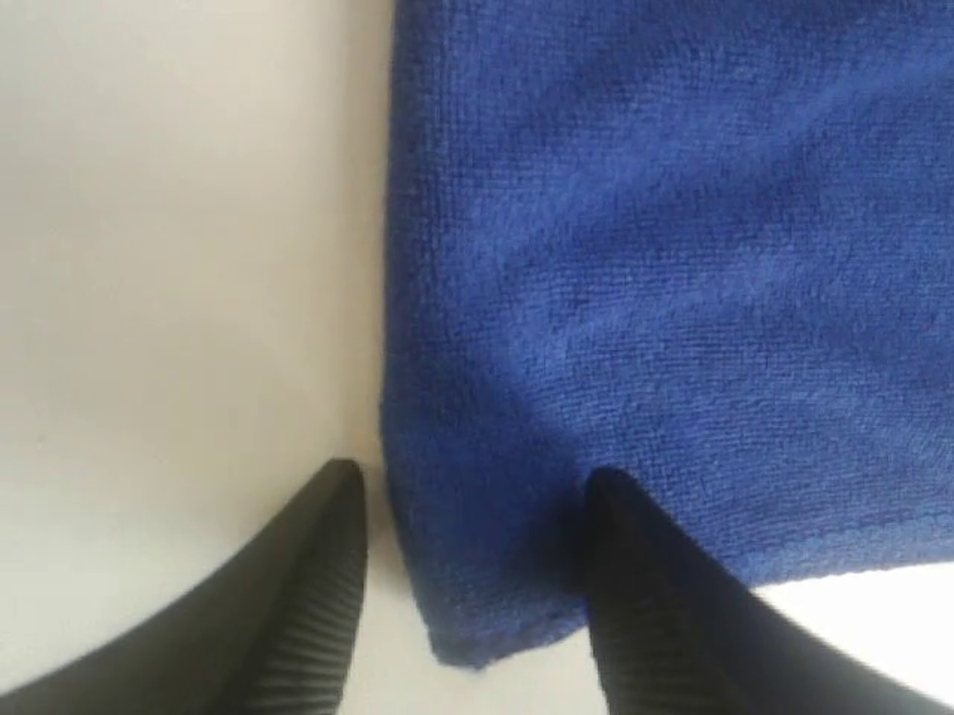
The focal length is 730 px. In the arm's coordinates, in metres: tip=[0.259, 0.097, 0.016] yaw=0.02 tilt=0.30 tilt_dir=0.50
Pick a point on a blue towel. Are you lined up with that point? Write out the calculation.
Blue towel: at (671, 212)
Spot straight below the gripper: (472, 521)
Offset right in the image ≈ 0.036 m
Offset up in the image ≈ 0.049 m
Image right, in the arm's axes = (cos(yaw), sin(yaw)) = (cos(0.02), sin(0.02)) = (1.000, 0.020)
Image up, in the arm's axes = (-sin(yaw), cos(yaw)) = (-0.020, 1.000)
Move = offset right × image right + offset up × image up = 0.036 × (1.000, 0.020) + 0.049 × (-0.020, 1.000) = (0.035, 0.050) m
New position = tip + move = (0.259, 0.097) + (0.035, 0.050) = (0.294, 0.147) m
Length of the move = √(0.035² + 0.050²) = 0.061 m
Lined up (within 0.02 m)? 0.061 ≥ 0.02, so no
